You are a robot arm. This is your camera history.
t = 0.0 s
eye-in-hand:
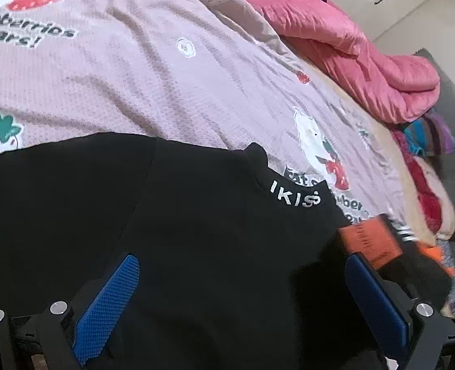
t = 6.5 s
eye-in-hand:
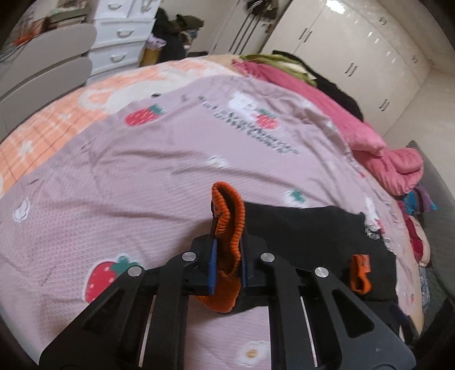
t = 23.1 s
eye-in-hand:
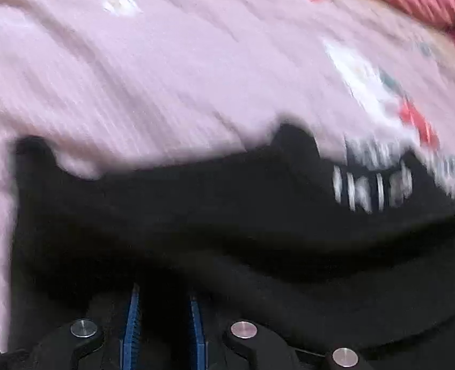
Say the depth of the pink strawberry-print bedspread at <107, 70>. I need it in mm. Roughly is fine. The pink strawberry-print bedspread at <107, 70> sits about 192 mm away.
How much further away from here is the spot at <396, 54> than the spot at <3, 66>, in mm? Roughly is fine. That's about 284 mm.
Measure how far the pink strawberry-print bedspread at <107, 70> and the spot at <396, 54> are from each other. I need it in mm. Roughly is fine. roughly 457 mm
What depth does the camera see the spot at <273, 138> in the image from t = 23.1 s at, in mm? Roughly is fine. It's roughly 204 mm from the lens.
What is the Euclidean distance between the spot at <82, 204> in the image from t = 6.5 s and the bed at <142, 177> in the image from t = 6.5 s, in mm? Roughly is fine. roughly 84 mm
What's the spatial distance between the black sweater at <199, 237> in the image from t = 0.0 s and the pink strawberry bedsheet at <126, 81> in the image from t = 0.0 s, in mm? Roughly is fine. ~173 mm
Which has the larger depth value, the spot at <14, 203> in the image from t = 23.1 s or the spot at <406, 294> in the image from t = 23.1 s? Looks like the spot at <406, 294> in the image from t = 23.1 s.
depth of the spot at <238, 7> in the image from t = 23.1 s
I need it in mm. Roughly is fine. I'd say 319 mm.
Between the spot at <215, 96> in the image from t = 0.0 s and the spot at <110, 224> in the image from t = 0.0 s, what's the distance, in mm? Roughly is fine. I get 223 mm.
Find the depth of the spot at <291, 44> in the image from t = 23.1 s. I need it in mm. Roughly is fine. Around 320 mm.
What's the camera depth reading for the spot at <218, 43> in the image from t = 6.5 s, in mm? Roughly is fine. The depth is 2447 mm.
